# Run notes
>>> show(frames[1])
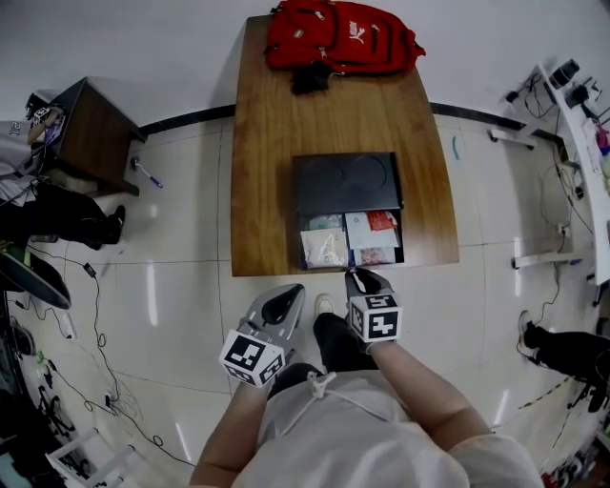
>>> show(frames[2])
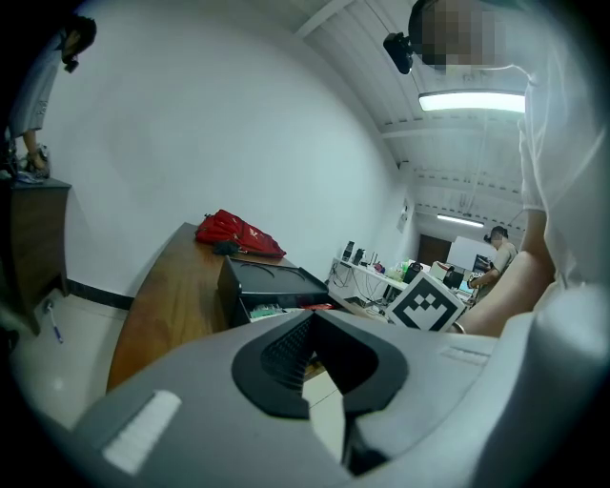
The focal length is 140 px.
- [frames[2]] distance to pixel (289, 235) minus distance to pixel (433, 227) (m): -2.51
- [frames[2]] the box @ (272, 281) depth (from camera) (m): 0.31
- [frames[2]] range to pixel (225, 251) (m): 0.54
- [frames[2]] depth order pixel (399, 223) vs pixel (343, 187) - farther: pixel (399, 223)
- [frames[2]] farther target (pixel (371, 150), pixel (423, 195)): pixel (423, 195)
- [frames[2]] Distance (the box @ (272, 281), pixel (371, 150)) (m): 2.14
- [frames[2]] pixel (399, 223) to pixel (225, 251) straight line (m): 2.76
